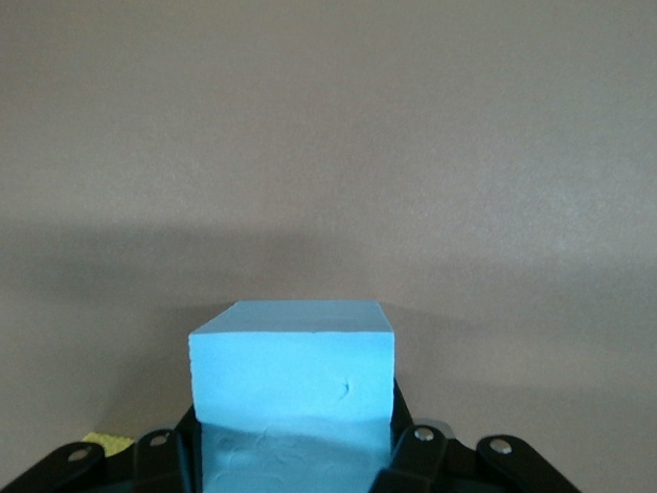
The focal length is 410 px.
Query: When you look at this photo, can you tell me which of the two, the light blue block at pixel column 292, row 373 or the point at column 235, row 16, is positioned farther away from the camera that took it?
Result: The point at column 235, row 16
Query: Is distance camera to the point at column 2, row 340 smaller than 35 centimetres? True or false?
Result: True
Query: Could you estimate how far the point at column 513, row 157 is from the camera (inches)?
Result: 6.7 inches
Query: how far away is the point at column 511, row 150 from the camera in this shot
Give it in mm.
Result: 170 millimetres
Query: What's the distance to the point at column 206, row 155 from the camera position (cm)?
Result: 17.5 centimetres
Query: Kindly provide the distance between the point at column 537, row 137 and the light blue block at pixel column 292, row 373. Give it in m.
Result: 0.139 metres
